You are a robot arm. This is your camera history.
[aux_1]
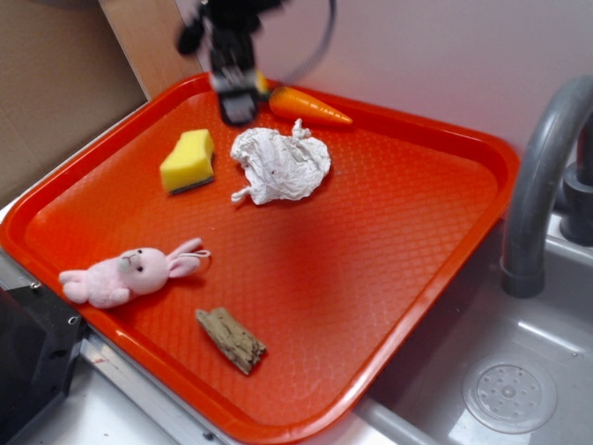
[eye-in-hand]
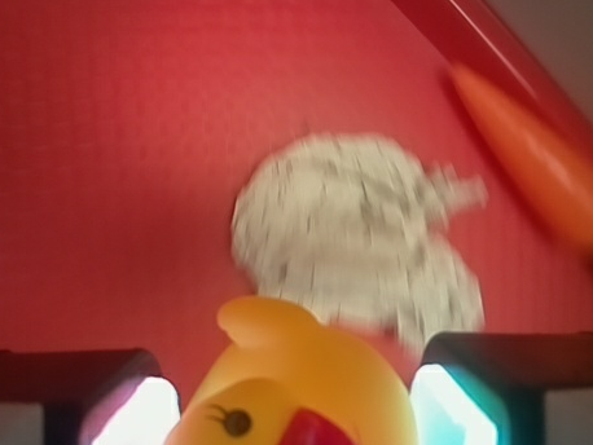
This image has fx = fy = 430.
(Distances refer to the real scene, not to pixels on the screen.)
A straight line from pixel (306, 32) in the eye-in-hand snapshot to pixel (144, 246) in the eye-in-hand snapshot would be 10.6 cm long.
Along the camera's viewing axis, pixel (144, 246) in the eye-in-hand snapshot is 16.7 cm out.
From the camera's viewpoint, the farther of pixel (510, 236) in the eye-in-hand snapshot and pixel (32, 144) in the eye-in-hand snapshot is pixel (510, 236) in the eye-in-hand snapshot.
